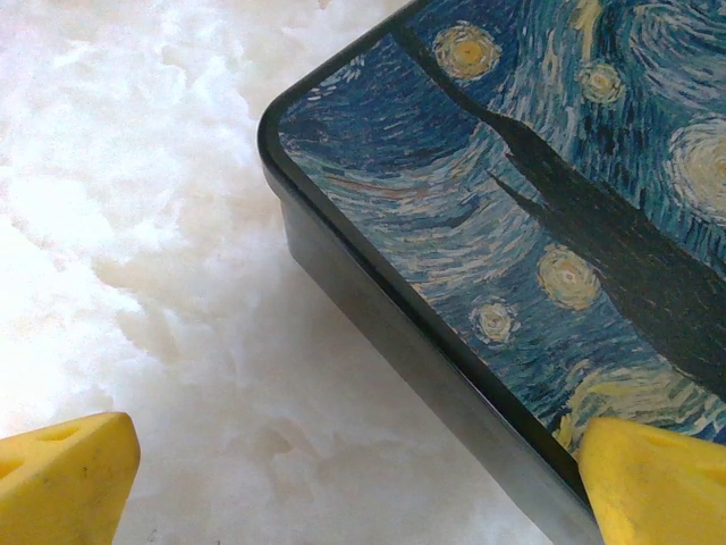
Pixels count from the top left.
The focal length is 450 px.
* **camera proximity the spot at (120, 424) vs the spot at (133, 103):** the spot at (120, 424)
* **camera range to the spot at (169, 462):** 16.5 cm
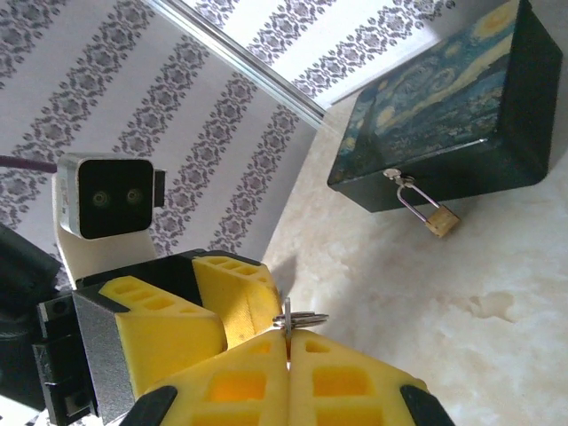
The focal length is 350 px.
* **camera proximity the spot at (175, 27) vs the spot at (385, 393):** the spot at (385, 393)
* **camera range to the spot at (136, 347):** 12.7 cm
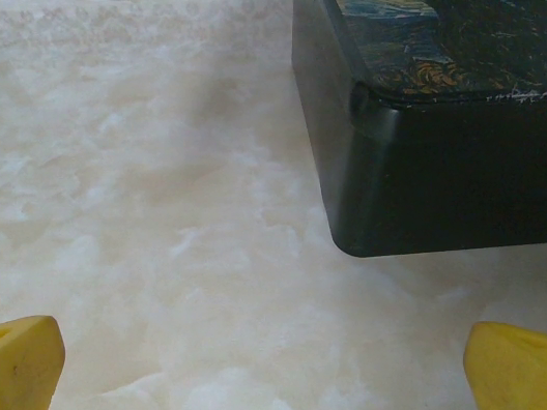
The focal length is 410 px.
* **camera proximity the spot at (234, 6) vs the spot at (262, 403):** the spot at (262, 403)
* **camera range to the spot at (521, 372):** 7.8 cm
